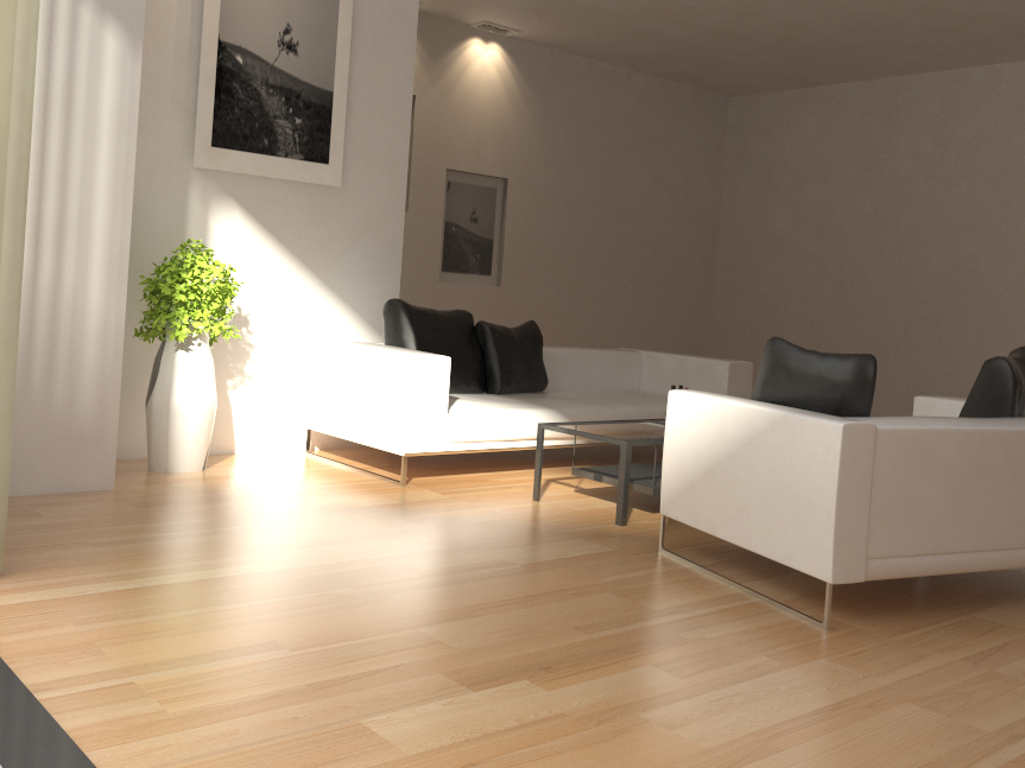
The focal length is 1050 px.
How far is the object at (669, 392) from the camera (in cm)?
583.6
